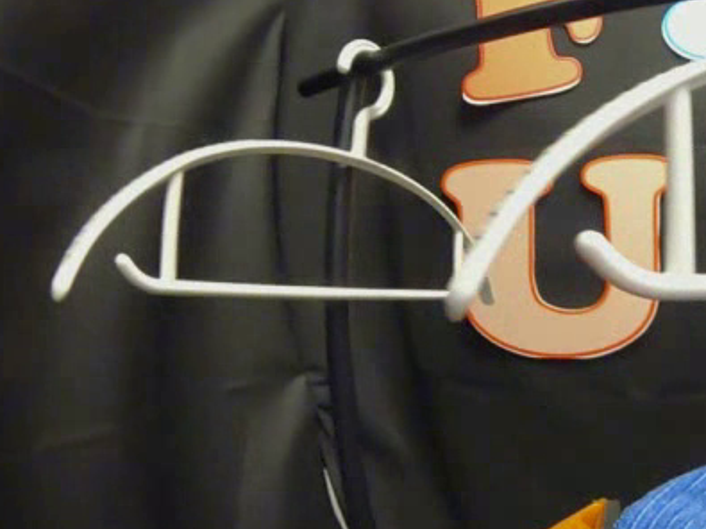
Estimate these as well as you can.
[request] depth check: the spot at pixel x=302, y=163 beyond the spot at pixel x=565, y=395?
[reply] Yes.
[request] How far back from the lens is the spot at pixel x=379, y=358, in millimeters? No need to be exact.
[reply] 859 millimetres.
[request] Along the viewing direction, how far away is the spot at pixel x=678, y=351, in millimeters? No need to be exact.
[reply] 646 millimetres.
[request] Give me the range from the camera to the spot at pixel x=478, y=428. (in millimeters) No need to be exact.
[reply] 785 millimetres.
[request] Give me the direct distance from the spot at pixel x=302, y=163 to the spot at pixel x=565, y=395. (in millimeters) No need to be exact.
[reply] 528 millimetres.
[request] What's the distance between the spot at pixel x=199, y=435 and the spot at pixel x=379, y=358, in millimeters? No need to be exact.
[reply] 313 millimetres.
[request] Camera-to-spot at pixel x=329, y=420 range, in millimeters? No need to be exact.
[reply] 860 millimetres.
